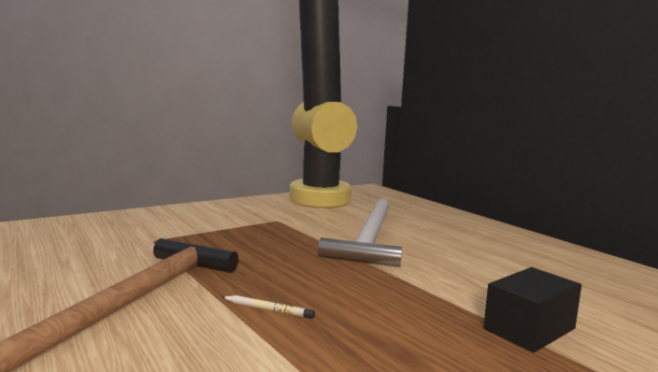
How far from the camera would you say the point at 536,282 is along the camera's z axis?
0.49m

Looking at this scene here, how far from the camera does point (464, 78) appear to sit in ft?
3.38

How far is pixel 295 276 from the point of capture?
599 mm

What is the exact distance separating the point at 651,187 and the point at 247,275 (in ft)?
2.05

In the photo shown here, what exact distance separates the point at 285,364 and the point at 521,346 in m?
0.22

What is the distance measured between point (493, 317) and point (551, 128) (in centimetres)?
52.2

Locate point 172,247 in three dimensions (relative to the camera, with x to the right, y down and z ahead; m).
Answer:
(-0.199, 0.078, 0.613)

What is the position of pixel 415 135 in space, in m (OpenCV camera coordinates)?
(0.206, -0.122, 1.164)

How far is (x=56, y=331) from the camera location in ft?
1.34

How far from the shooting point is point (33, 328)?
399 mm

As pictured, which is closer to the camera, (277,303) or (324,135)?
(277,303)

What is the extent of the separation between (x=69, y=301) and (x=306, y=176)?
0.52 meters

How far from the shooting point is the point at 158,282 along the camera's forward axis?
532 millimetres

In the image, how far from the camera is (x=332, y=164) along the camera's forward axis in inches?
36.99

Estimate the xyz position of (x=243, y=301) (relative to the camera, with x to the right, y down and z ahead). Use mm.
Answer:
(-90, 121, 511)

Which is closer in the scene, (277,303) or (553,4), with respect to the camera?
(277,303)

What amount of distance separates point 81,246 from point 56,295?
0.16 meters

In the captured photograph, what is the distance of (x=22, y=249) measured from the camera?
64.4 centimetres

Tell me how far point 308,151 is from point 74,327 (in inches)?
22.75

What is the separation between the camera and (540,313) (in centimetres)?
44.5
